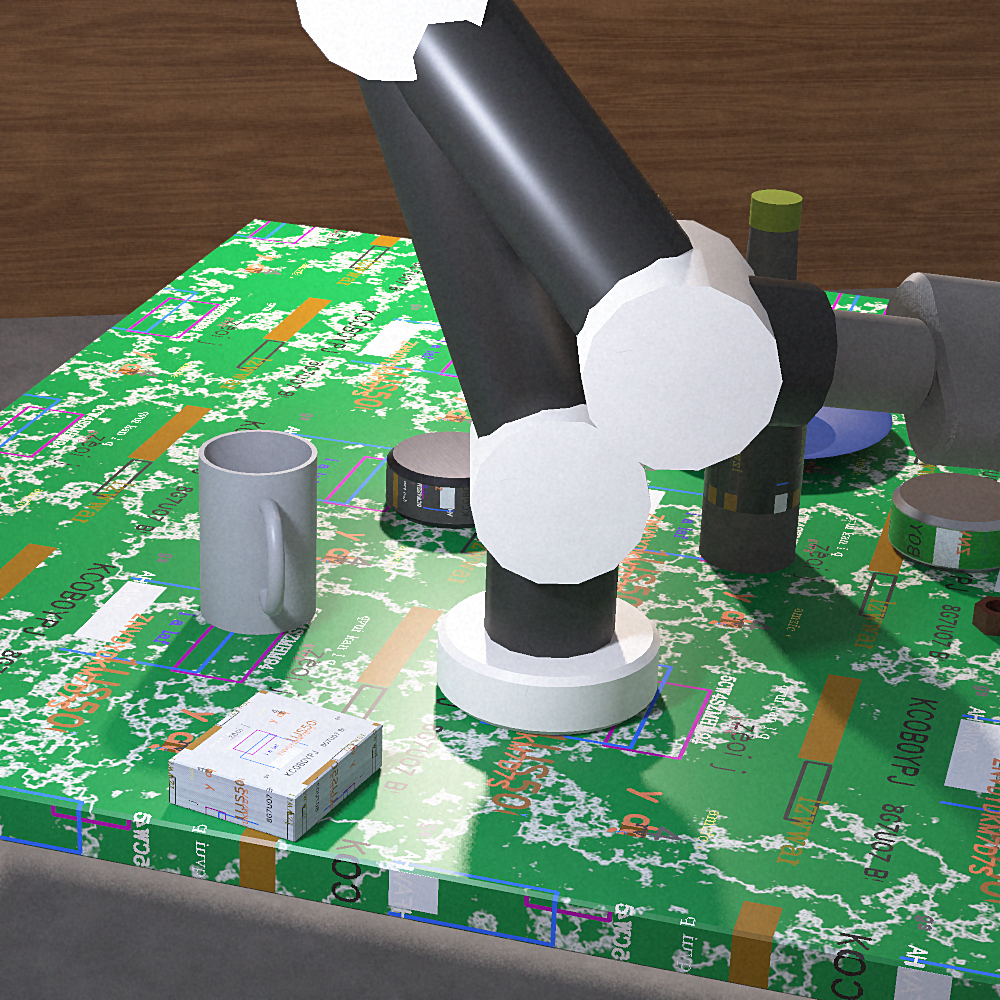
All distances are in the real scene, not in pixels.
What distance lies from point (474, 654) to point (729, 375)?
260 mm

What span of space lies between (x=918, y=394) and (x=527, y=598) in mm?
239

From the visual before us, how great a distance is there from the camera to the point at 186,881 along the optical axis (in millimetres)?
2609

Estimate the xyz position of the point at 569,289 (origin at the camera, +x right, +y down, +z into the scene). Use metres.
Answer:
(0.033, -0.100, 1.193)

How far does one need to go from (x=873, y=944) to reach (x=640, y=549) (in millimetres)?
441

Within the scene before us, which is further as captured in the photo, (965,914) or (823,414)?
(823,414)

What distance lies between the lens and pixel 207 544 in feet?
4.68

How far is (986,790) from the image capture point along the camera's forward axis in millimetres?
1303

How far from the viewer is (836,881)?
47.89 inches

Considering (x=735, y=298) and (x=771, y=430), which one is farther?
(x=771, y=430)

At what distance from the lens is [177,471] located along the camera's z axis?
5.404 feet

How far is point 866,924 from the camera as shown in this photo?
118.3 cm

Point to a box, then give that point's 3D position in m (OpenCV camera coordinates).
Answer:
(276,765), at (-0.112, 0.133, 1.248)

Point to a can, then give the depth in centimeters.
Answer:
(948, 522), 153.4 centimeters

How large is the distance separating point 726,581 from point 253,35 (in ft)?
8.88

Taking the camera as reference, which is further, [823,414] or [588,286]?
[823,414]

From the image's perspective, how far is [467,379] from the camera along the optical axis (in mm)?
1297

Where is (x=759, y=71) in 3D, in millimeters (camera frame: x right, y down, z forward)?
(442, -730, 4257)

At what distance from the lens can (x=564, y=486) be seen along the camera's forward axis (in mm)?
1289
